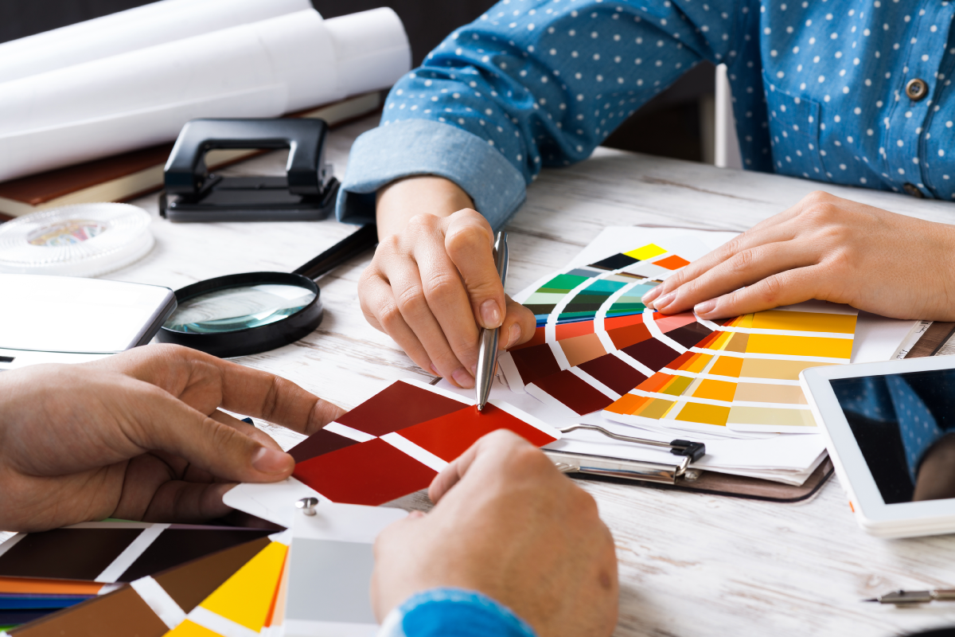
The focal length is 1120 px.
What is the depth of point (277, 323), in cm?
77.1
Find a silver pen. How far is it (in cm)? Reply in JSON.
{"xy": [490, 334], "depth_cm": 69.9}
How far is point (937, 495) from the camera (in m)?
0.55
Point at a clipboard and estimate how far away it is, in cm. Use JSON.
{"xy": [681, 470], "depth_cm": 60.2}
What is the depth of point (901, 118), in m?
0.93
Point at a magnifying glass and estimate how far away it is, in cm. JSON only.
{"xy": [258, 304], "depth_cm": 80.9}
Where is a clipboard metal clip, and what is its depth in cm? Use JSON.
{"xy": [626, 464], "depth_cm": 61.1}
